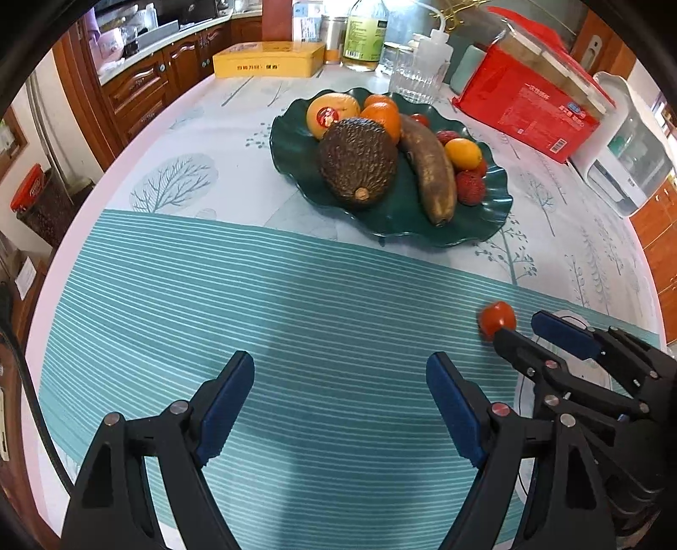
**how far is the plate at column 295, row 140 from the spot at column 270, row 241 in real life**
approx 0.109 m

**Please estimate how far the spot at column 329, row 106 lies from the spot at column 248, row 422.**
About 0.248 m, straight-line.

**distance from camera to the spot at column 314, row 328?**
Its depth is about 0.159 m.

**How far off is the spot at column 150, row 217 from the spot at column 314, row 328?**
approx 0.174 m

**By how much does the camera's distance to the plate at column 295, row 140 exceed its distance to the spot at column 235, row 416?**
It's 0.124 m farther away.

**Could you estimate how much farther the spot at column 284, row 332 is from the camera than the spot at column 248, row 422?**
Approximately 0.025 m.

